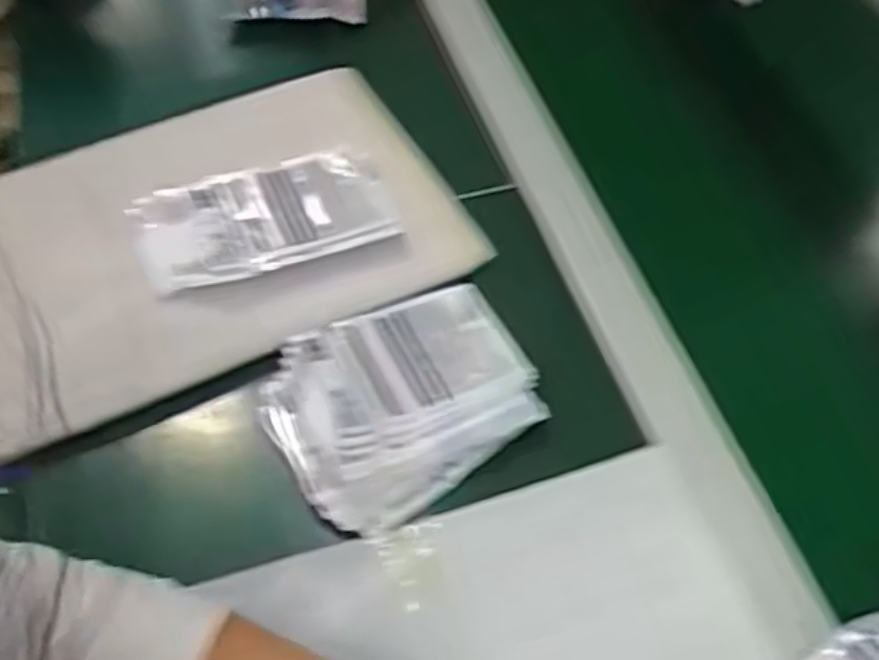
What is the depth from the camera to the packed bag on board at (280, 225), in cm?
67.4
